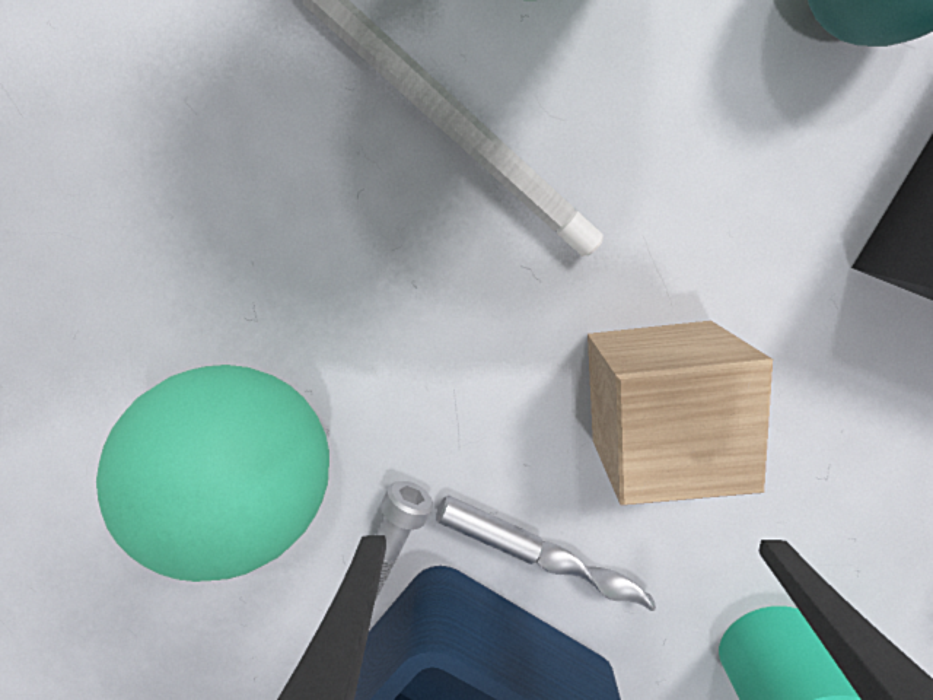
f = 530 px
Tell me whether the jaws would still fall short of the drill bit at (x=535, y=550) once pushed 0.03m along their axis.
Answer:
yes
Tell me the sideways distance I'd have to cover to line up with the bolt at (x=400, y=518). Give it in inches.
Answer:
About 2.0in left.
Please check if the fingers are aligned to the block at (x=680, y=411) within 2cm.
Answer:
no
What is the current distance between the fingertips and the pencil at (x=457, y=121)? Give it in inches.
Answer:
I estimate 4.8in.
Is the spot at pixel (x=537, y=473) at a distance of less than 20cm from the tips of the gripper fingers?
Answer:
yes
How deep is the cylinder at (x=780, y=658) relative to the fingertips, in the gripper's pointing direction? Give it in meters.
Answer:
Roughly 0.048m.
